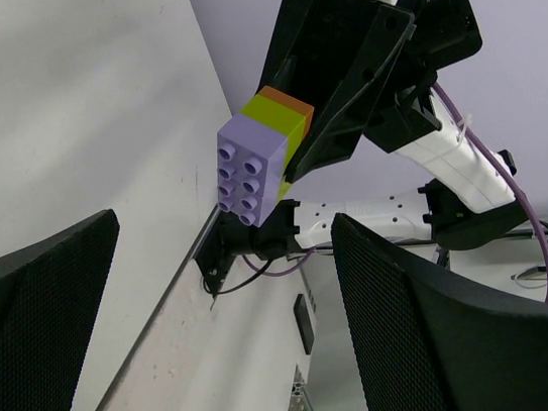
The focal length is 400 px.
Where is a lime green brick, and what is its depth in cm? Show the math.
Location: (278, 117)
Endpoints: (257, 95), (298, 145)
Span in pixels = √((298 - 257)² + (145 - 95)²) = 65 px
True span ≈ 3.6 cm
Distance from the camera = focal length · true span / span in pixels = 400 · 3.6 / 65 = 22.2 cm
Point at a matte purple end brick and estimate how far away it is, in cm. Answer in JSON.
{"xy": [251, 150], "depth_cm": 19.5}
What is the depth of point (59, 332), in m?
0.103
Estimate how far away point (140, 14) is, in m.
0.597
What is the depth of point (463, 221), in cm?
50.4
